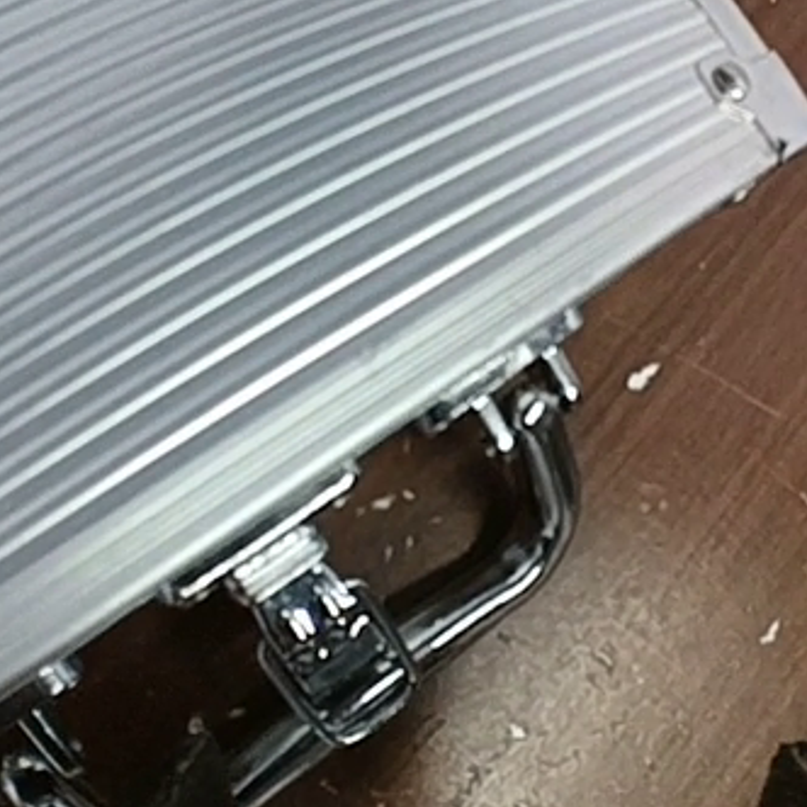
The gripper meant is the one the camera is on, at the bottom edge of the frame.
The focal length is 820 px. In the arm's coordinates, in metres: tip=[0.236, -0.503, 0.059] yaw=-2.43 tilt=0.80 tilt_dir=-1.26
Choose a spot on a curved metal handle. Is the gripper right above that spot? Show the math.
Curved metal handle: pixel (528, 504)
Spot straight below the gripper: (398, 738)
Error right in the picture ≈ 0.019 m
Error up in the picture ≈ 0.042 m
Picture right, in the arm's axes = (cos(yaw), sin(yaw)) = (cos(-2.43), sin(-2.43)) = (-0.757, -0.653)
Picture up, in the arm's axes = (-sin(yaw), cos(yaw)) = (0.653, -0.757)
Move = error right × picture right + error up × picture up = 0.019 × (-0.757, -0.653) + 0.042 × (0.653, -0.757) = (0.013, -0.044) m
New position = tip + move = (0.236, -0.503) + (0.013, -0.044) = (0.249, -0.547) m
Length of the move = √(0.013² + (-0.044)²) = 0.046 m
Lined up (within 0.02 m)? 0.046 ≥ 0.02, so no
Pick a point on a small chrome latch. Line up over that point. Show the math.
Small chrome latch: pixel (326, 650)
Spot straight below the gripper: (398, 738)
Error right in the picture ≈ -0.017 m
Error up in the picture ≈ 0.017 m
Picture right, in the arm's axes = (cos(yaw), sin(yaw)) = (cos(-2.43), sin(-2.43)) = (-0.757, -0.653)
Picture up, in the arm's axes = (-sin(yaw), cos(yaw)) = (0.653, -0.757)
Move = error right × picture right + error up × picture up = -0.017 × (-0.757, -0.653) + 0.017 × (0.653, -0.757) = (0.024, -0.002) m
New position = tip + move = (0.236, -0.503) + (0.024, -0.002) = (0.260, -0.505) m
Length of the move = √(0.024² + (-0.002)²) = 0.024 m
Lined up already (within 0.02 m)? 0.024 ≥ 0.02, so no
